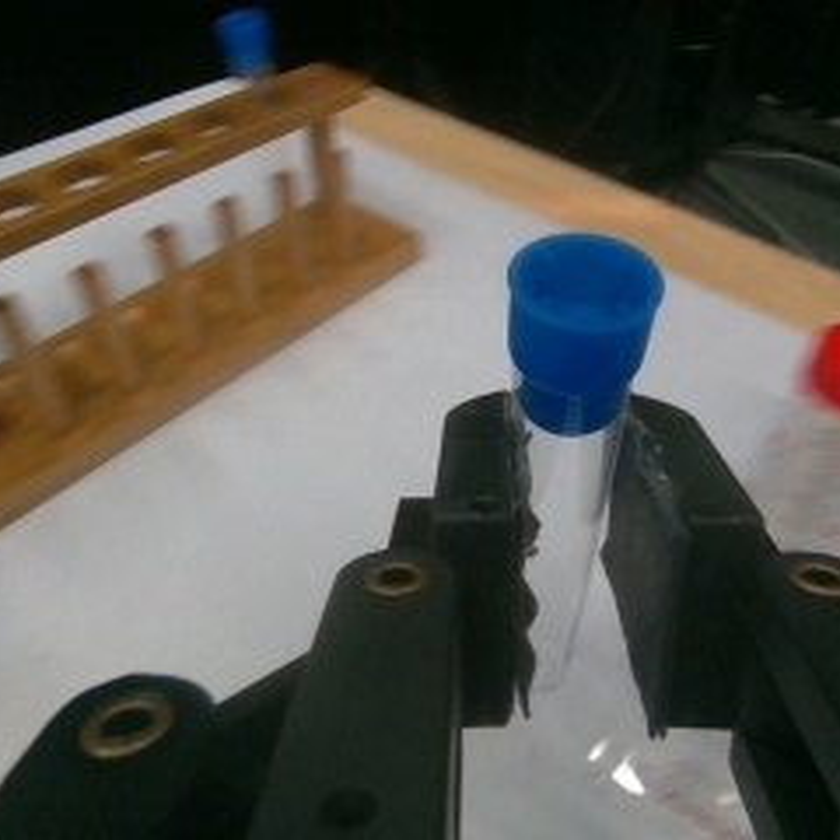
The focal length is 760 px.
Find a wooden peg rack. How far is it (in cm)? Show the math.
Location: (1, 435)
Edges: (56, 162), (156, 423)
Apparent span = √((156 - 56)² + (423 - 162)²) = 280 px
Actual span ≈ 10.6 cm
Distance from the camera = focal length · actual span / apparent span = 760 · 10.6 / 280 = 28.8 cm
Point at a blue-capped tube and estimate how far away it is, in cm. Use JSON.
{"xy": [586, 278], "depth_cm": 6.8}
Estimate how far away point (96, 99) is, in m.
1.111
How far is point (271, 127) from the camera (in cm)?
32.8
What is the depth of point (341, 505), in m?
0.287
